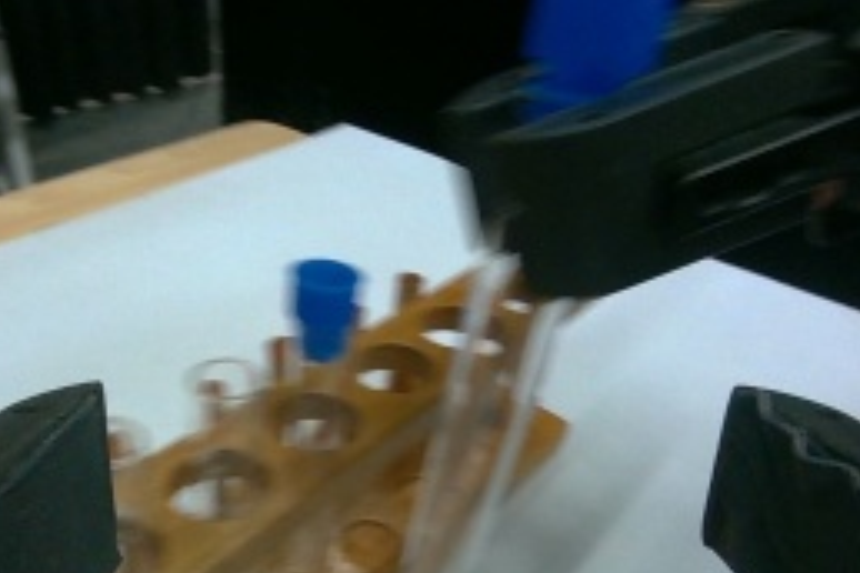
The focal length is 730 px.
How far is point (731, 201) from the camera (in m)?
0.091
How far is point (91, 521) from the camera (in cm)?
8.1
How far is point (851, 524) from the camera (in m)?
0.068
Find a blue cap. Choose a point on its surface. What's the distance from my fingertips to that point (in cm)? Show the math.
Where the fingertips would meet: at (409, 439), depth: about 11.2 cm
Blue cap: at (325, 278), depth: about 16.1 cm
Ahead = object depth - fingertip depth = 16.1 - 11.2 = 4.9 cm
Right of the fingertips: about -1.4 cm
Down from the fingertips: about -3.3 cm
Total distance = sqrt(ahead^2 + right^2 + down^2) = sqrt(4.9^2 + (-1.4)^2 + (-3.3)^2) = 6.1 cm
